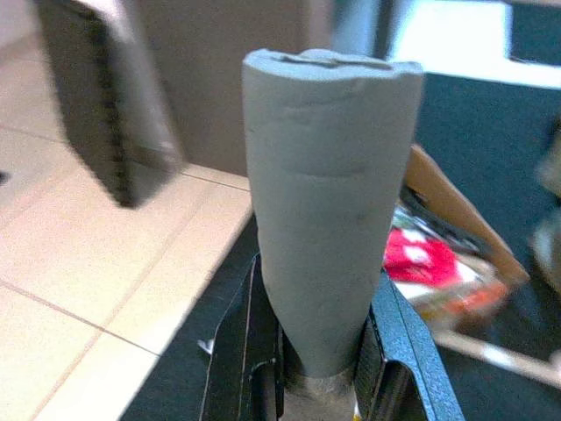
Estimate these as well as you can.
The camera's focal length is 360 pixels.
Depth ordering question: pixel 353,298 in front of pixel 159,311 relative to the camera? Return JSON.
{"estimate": true}

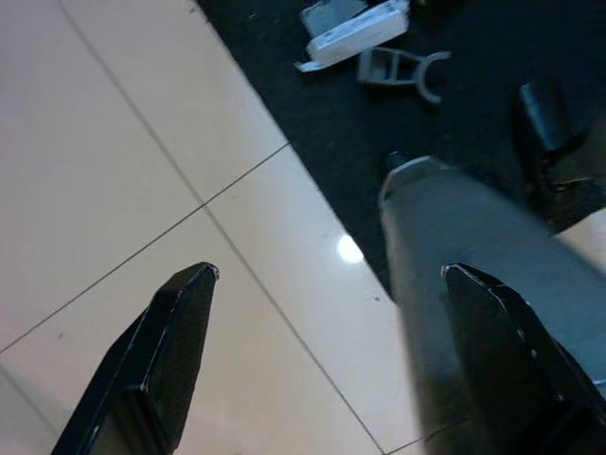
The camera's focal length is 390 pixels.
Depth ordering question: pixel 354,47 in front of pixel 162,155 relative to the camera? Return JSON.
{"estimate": true}

